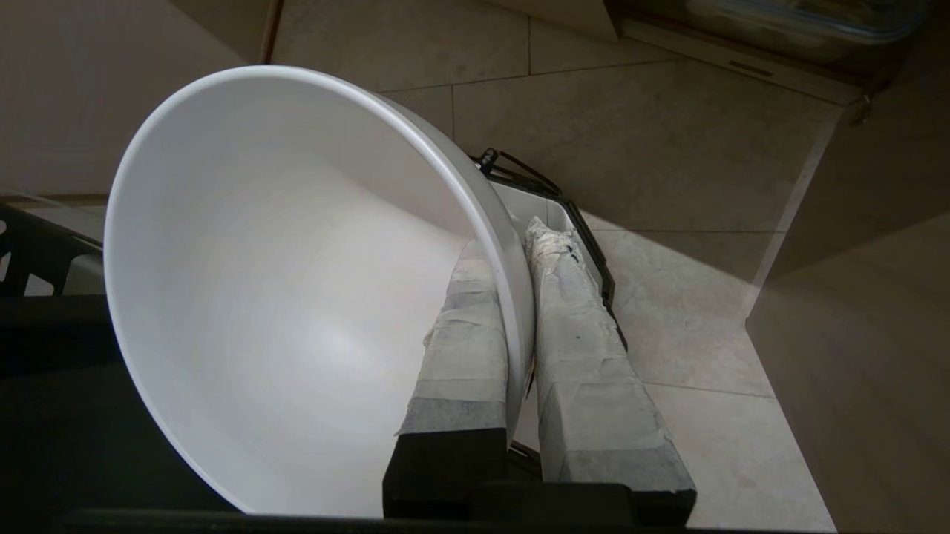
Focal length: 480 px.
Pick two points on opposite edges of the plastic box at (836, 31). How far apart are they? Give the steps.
Physical size ~ 29.4 cm
Edge pixels: (710, 31), (913, 31)
Size in the image = 913 - 710 = 203 px
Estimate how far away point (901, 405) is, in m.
0.36
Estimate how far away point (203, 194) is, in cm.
13.8
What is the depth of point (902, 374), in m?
0.37
